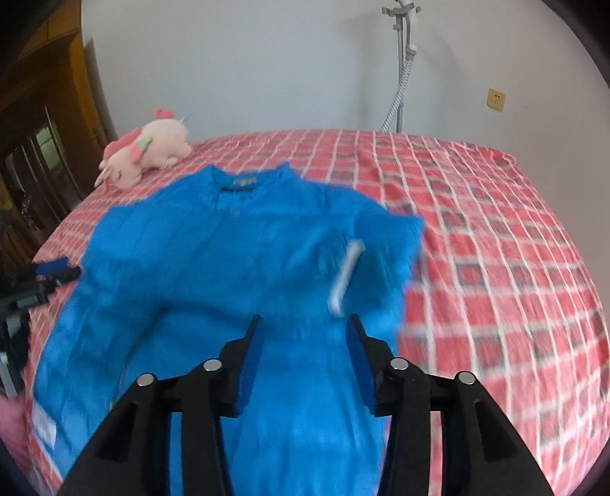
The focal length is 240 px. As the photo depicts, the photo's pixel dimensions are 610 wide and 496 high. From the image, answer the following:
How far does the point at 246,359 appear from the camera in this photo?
8.2 centimetres

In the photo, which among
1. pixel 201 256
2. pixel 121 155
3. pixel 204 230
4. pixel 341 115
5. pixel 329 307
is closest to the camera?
pixel 329 307

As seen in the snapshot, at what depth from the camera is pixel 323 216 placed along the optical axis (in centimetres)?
28.4

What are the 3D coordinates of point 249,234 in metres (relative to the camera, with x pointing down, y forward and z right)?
(-0.030, 0.266, -0.065)

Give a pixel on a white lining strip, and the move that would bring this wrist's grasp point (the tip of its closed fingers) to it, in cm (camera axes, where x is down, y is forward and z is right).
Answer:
(345,275), offset (-2.4, 7.0, 3.4)

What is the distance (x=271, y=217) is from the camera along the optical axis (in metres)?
0.29

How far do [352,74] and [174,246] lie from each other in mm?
957

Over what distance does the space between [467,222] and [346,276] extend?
244 mm

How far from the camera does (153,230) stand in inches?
11.49

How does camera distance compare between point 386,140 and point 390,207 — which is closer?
point 390,207

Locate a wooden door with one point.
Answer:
(50, 152)

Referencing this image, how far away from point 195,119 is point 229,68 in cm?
36.5

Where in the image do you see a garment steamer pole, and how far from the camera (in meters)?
(400, 68), 0.556 meters

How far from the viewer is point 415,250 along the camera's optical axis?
0.720 feet

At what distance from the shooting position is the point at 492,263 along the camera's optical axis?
23.8 centimetres

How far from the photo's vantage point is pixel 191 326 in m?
0.19

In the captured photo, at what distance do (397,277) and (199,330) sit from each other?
182 mm

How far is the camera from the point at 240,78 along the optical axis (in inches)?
32.55

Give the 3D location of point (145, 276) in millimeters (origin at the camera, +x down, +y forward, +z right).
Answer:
(20, 238, -195)

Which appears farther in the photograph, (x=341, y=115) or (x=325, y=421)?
(x=341, y=115)
